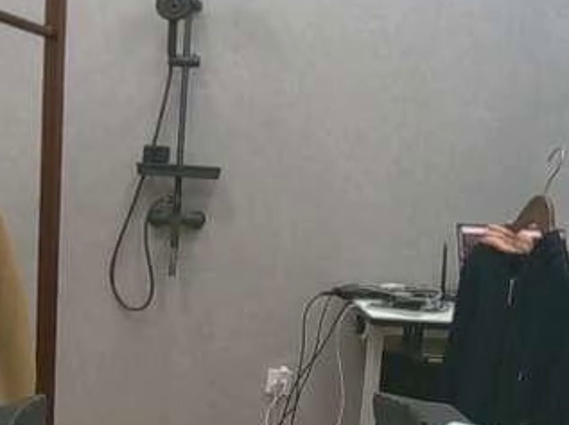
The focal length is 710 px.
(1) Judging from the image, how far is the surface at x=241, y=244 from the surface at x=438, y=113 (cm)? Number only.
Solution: 80.3
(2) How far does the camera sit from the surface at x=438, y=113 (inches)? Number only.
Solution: 99.3
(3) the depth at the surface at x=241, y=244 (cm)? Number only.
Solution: 246.9
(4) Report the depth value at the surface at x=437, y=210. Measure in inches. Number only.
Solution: 99.9
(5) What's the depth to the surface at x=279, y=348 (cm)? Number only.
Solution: 250.2
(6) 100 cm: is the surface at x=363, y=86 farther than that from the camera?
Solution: yes
